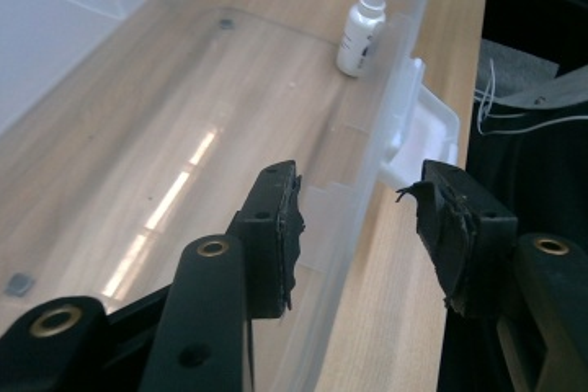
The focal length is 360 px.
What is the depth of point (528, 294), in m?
0.07
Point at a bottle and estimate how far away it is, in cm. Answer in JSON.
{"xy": [365, 15], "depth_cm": 26.5}
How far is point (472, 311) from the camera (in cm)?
8.4
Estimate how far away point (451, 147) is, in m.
0.20
